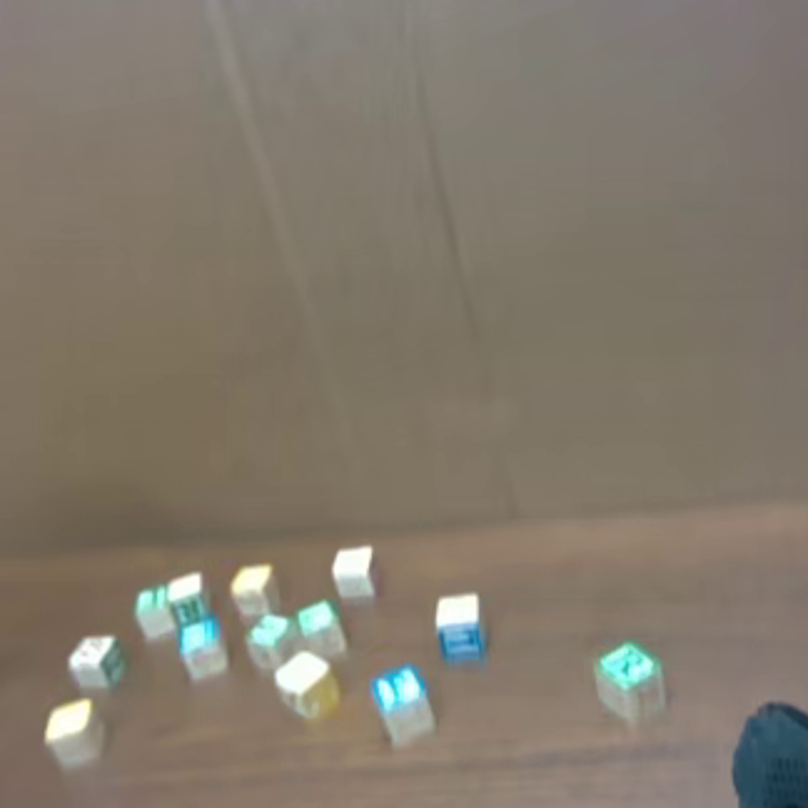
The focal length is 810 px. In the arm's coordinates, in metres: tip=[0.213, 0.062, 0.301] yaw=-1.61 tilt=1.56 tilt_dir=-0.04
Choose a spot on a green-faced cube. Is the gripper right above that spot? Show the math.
Green-faced cube: pixel (627, 669)
Going straight down, the gripper lands: below the image
Error right in the image ≈ 0.087 m
Error up in the image ≈ 0.310 m
Image right, in the arm's axes = (cos(yaw), sin(yaw)) = (cos(-1.61), sin(-1.61)) = (-0.039, -0.999)
Image up, in the arm's axes = (-sin(yaw), cos(yaw)) = (0.999, -0.039)
Move = error right · image right + error up · image up = 0.087 · (-0.039, -0.999) + 0.310 · (0.999, -0.039) = (0.306, -0.099) m
Goal = tip + move = (0.213, 0.062) + (0.306, -0.099) = (0.519, -0.037) m
Distance to move = √(0.306² + (-0.099)²) = 0.322 m
Lined up (within 0.02 m)? 0.322 ≥ 0.02, so no
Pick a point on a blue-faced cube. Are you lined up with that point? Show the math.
Blue-faced cube: pixel (400, 697)
Going straight down, the gripper lands: below the image
Error right in the image ≈ -0.053 m
Error up in the image ≈ 0.330 m
Image right, in the arm's axes = (cos(yaw), sin(yaw)) = (cos(-1.61), sin(-1.61)) = (-0.039, -0.999)
Image up, in the arm's axes = (-sin(yaw), cos(yaw)) = (0.999, -0.039)
Move = error right · image right + error up · image up = -0.053 · (-0.039, -0.999) + 0.330 · (0.999, -0.039) = (0.332, 0.040) m
Goal = tip + move = (0.213, 0.062) + (0.332, 0.040) = (0.545, 0.102) m
Distance to move = √(0.332² + 0.040²) = 0.334 m
Lined up (within 0.02 m)? 0.334 ≥ 0.02, so no
